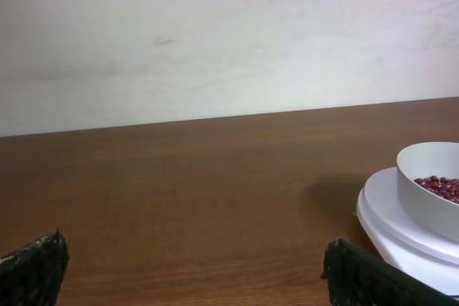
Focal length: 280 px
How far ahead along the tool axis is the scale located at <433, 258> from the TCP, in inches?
4.2 inches

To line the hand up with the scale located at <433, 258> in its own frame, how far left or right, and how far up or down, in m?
0.208 meters to the right, 0.119 meters down

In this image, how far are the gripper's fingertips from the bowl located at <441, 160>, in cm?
33.8 centimeters

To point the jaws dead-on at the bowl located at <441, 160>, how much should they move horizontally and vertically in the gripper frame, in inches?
10.5 inches to the right, 2.6 inches down

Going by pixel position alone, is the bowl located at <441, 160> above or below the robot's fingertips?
above

